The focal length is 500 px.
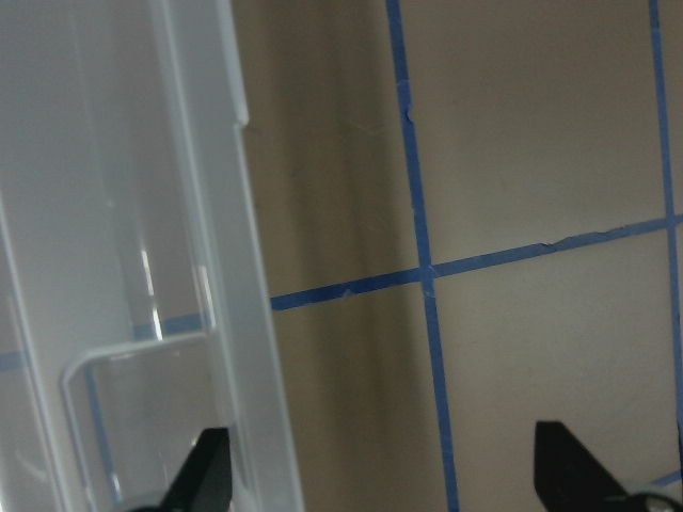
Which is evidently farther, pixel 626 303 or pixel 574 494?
pixel 626 303

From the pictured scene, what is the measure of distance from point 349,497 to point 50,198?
28.0cm

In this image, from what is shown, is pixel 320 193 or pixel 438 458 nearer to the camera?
pixel 320 193

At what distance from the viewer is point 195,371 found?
0.319m

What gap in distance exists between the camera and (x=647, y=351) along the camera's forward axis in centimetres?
43.4

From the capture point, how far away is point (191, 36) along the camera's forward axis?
0.302 meters

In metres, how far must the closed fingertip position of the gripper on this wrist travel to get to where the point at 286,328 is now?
0.182

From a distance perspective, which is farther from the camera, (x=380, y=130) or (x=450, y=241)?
(x=450, y=241)

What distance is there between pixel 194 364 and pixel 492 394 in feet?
0.743

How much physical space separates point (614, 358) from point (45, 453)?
0.430 meters

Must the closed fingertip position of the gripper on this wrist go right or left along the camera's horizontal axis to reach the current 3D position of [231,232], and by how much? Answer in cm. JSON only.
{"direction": "left", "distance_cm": 8.4}

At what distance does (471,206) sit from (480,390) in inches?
5.63

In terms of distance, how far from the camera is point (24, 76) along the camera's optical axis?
0.907 feet

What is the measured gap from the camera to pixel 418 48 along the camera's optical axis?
347 mm

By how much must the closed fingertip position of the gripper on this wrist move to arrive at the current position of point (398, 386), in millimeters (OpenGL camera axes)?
(28, -38, -203)

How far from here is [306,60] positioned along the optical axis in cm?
32.4

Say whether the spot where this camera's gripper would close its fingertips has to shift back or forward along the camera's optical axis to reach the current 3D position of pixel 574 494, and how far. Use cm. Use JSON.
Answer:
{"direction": "back", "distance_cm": 4.0}

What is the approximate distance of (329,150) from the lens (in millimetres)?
333

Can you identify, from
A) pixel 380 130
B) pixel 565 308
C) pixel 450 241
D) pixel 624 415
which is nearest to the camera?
pixel 380 130

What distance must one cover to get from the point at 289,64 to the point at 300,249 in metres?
0.120

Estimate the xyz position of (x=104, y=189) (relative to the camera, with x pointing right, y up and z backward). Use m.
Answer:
(-0.142, 0.040, -0.294)

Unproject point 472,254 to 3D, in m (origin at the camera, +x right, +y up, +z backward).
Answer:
(0.097, 0.001, -0.373)

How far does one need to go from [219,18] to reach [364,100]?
105mm

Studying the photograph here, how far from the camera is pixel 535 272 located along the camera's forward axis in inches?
15.41

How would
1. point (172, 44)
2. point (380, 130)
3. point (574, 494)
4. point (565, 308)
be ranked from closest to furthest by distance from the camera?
1. point (574, 494)
2. point (172, 44)
3. point (380, 130)
4. point (565, 308)

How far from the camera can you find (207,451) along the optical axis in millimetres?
128

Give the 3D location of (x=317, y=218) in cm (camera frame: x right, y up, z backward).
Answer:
(-1.8, 2.6, -33.5)
